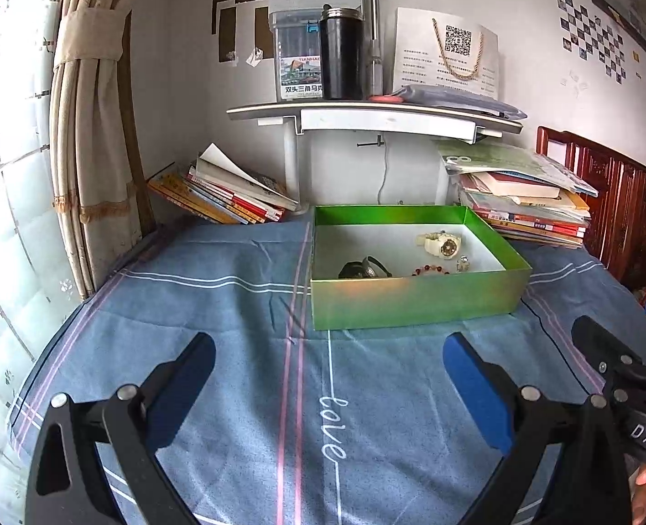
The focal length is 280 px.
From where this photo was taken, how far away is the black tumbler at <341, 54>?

~335 millimeters

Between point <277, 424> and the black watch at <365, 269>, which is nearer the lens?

Point <277, 424>

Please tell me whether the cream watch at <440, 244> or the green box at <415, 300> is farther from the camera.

The cream watch

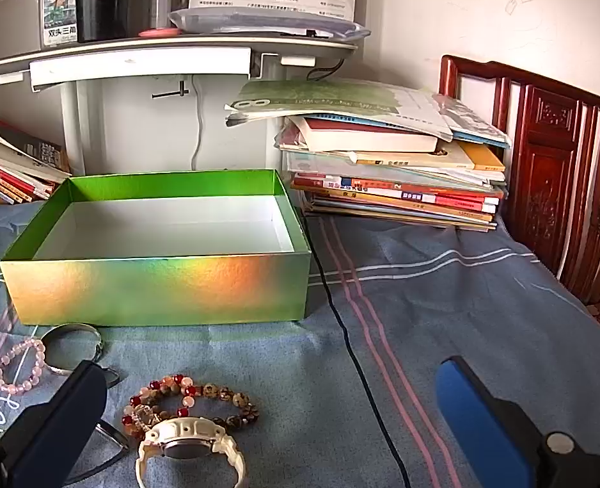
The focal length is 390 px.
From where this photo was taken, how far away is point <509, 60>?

~694 millimeters

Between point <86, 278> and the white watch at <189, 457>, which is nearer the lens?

The white watch at <189, 457>

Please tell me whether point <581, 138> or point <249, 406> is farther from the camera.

Point <581, 138>

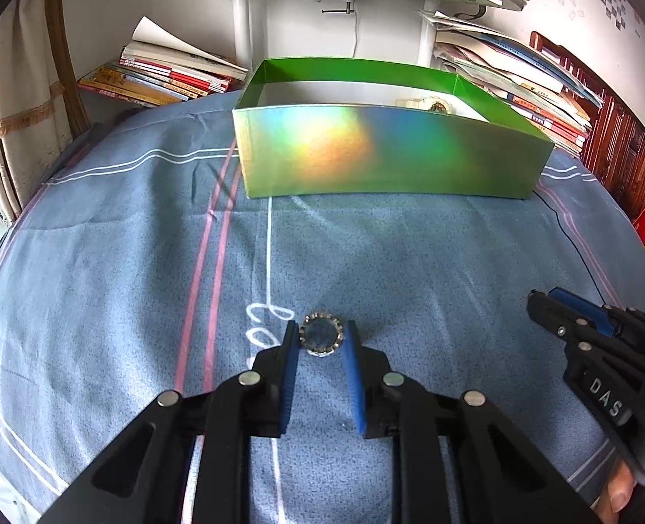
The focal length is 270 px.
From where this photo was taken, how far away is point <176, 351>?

~121 millimeters

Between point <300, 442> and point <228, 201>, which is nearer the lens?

Point <300, 442>

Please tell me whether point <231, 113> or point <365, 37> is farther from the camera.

Point <365, 37>

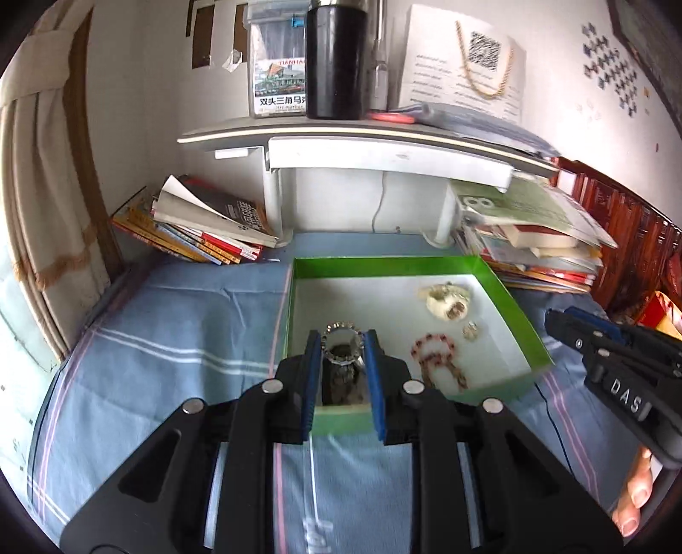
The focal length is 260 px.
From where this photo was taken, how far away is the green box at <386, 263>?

~348 millimeters

